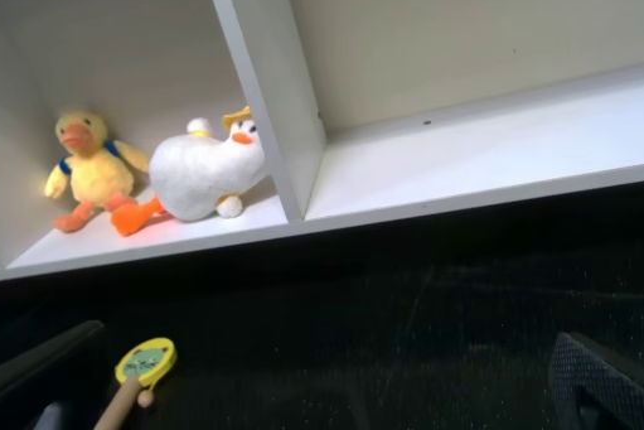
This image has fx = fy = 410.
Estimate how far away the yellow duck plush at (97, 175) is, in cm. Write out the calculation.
True span ≈ 8.6 cm
Endpoints: (55, 168), (133, 181)
Apparent span = sqrt((133 - 55)^2 + (181 - 168)^2) = 79 px
Depth = focal length * true span / apparent span = 410 * 8.6 / 79 = 44.6 cm
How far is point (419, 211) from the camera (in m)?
0.300
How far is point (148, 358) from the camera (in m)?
0.343
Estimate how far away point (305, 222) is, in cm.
32.0
